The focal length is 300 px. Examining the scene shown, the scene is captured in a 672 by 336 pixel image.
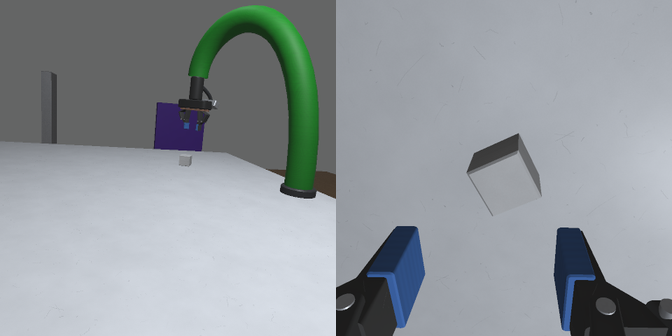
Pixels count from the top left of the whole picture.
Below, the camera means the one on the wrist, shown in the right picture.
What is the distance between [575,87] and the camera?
0.206 meters

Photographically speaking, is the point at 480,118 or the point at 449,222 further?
the point at 449,222

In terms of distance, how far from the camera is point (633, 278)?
0.905 ft

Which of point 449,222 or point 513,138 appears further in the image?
point 449,222

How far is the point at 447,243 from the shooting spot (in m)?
0.270

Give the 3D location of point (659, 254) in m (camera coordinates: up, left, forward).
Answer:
(-0.077, -0.139, 0.263)

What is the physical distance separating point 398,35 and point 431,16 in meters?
0.027

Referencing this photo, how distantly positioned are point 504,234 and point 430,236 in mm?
67

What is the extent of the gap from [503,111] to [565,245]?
14.2cm

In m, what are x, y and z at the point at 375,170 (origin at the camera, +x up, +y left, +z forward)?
(-0.002, 0.105, 0.243)

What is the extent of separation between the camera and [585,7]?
0.609 ft

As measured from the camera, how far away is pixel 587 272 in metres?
0.081

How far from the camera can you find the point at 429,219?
0.854 feet

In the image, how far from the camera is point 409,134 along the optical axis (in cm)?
22.8

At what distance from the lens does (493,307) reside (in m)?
0.302

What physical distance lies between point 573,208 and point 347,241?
207 millimetres

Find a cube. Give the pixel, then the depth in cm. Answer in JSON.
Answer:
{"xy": [505, 175], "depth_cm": 19.5}

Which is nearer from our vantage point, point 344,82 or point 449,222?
point 344,82
